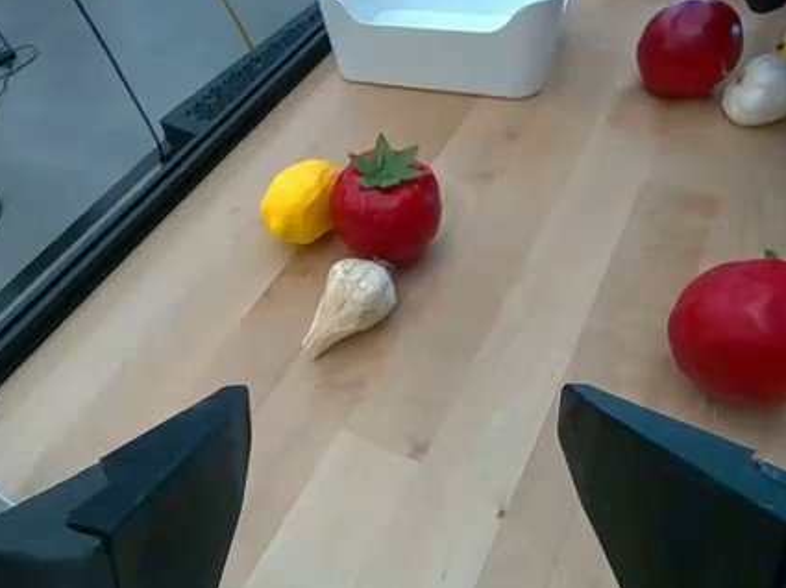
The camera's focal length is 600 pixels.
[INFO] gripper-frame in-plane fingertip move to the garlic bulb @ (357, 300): 0.6 centimetres to the left and 5.0 centimetres down
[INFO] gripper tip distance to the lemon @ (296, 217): 28.6 centimetres
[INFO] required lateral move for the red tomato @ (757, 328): Right
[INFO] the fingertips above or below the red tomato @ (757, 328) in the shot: Below
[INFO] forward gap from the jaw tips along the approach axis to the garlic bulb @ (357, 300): 22.0 centimetres
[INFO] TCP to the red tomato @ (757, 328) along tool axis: 14.7 centimetres
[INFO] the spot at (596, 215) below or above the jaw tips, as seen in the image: Above
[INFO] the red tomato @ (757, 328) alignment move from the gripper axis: 16.8 centimetres to the right and 3.8 centimetres down
